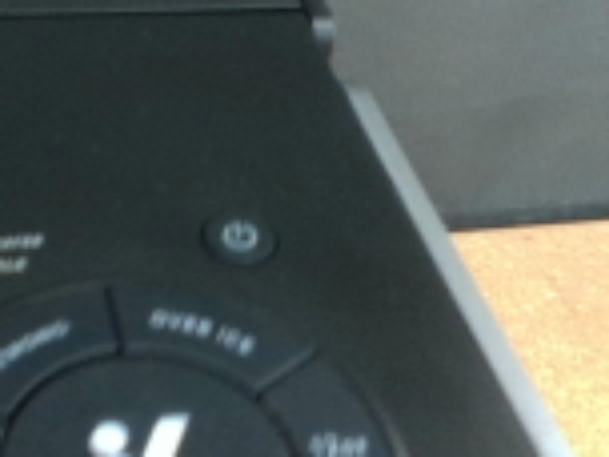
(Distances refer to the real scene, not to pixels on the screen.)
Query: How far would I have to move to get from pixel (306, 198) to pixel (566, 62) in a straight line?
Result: ~47.7 cm.
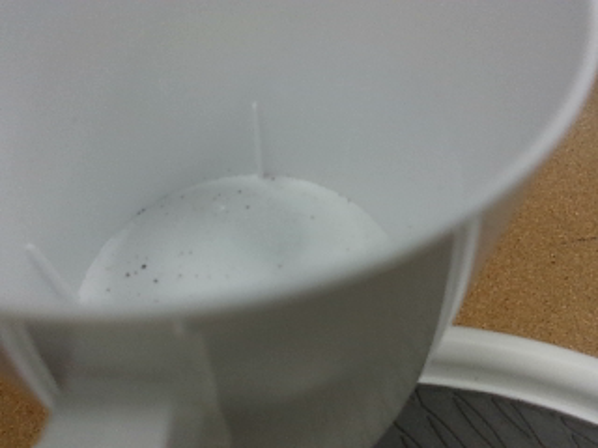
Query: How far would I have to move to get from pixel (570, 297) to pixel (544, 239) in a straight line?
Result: ~5.5 cm.
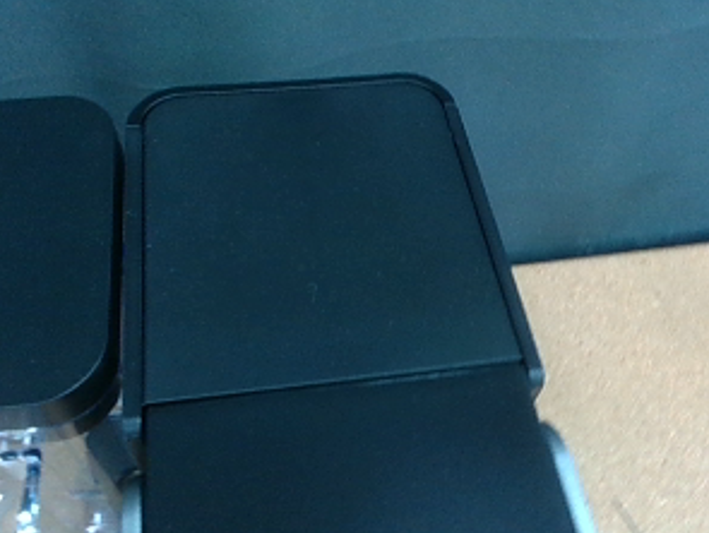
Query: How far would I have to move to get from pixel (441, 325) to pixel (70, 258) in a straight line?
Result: ~11.3 cm.
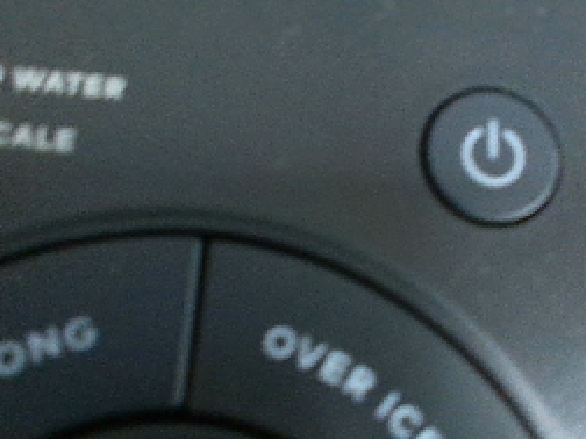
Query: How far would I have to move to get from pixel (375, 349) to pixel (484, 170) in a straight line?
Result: ~1.8 cm.
